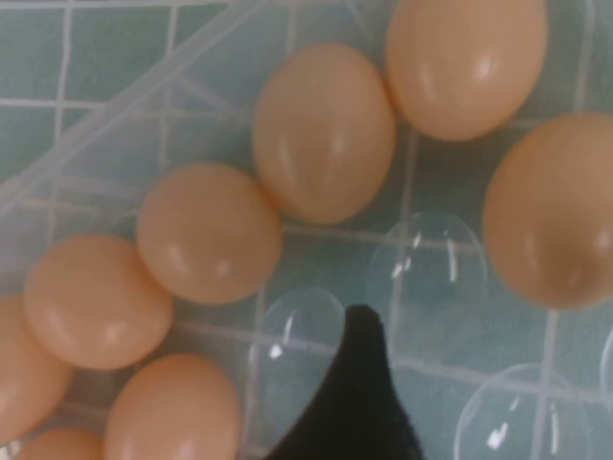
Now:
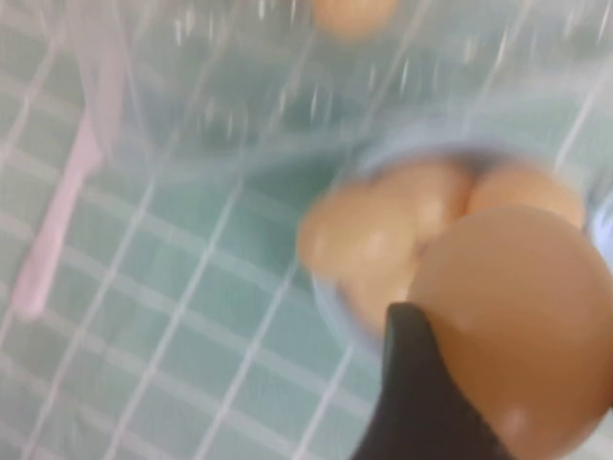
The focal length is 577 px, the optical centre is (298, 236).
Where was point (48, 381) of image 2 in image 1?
out of view
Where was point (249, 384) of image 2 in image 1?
out of view
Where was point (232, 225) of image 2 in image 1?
out of view
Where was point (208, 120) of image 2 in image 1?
out of view
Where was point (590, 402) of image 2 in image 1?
moved
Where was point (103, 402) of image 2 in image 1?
out of view
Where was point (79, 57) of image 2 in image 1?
out of view
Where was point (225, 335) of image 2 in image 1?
out of view
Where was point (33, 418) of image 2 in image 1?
out of view
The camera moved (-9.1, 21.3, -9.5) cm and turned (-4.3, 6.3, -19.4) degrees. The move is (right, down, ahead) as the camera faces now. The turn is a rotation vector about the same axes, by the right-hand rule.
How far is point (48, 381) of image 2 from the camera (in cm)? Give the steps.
Match in image 1: out of view, so can't triangulate
Depth ≈ 34.4 cm
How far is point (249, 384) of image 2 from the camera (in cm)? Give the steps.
Match in image 1: out of view, so can't triangulate
Depth ≈ 31.7 cm
